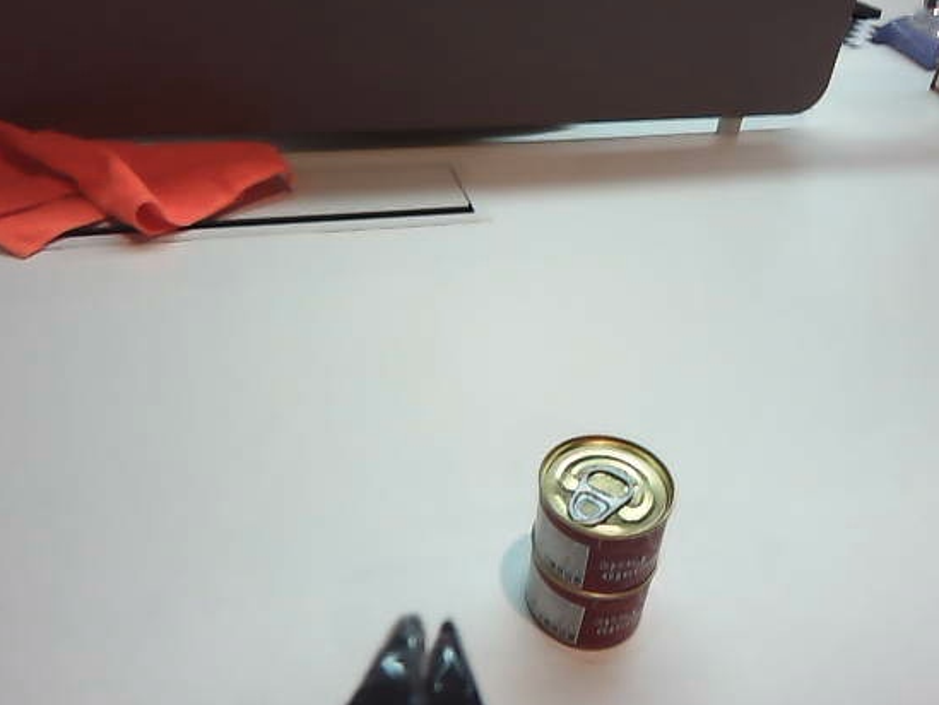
The Euclidean distance from the gripper fingertips to the can at pixel <604, 490> is 218 millimeters.
